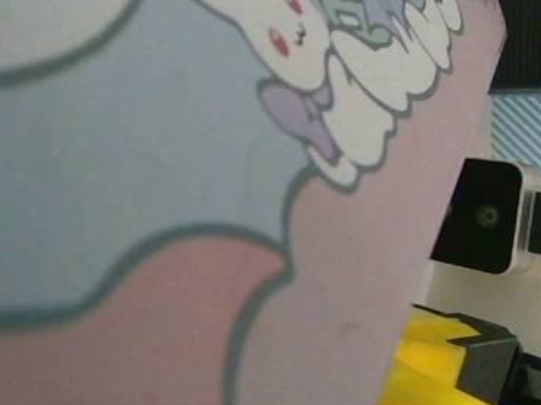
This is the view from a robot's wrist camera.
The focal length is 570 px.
Input: Along the viewing direction, how far away is pixel (514, 69)?
A. 451 mm
B. 766 mm
C. 265 mm
Output: A. 451 mm
Input: Along the viewing direction, how far away is pixel (464, 359)?
A. 149 mm
B. 509 mm
C. 275 mm
D. 80 mm
Output: A. 149 mm
Input: Along the viewing direction, how far away is pixel (468, 246)?
A. 363 mm
B. 210 mm
Output: B. 210 mm
Input: Along the viewing direction, how far away is pixel (460, 378)?
A. 97 mm
B. 231 mm
C. 150 mm
D. 358 mm
Output: C. 150 mm
